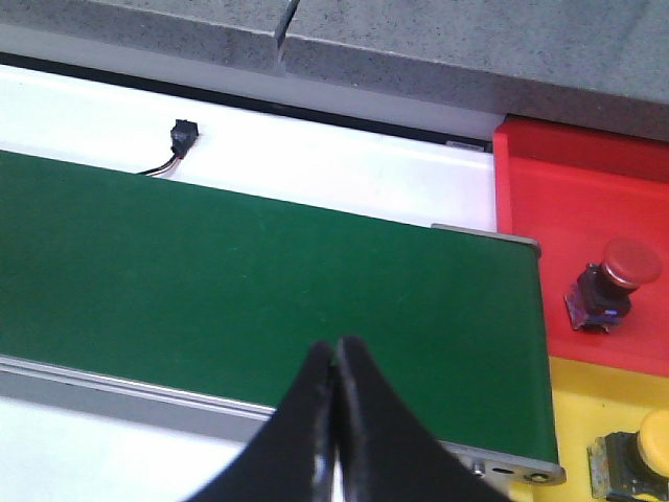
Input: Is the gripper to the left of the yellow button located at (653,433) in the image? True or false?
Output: True
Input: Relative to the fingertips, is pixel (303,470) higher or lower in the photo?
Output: Lower
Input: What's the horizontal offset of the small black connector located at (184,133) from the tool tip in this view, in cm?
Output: Left by 14.6cm
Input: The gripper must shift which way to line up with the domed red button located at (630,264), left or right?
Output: Right
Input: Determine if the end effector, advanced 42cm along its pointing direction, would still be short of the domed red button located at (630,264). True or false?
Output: False
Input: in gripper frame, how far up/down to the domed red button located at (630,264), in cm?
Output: Down by 6.9cm
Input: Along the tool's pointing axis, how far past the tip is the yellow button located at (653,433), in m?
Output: About 0.132m
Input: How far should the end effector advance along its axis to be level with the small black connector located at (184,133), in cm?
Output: About 39.8cm
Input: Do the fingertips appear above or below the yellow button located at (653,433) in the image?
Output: Above
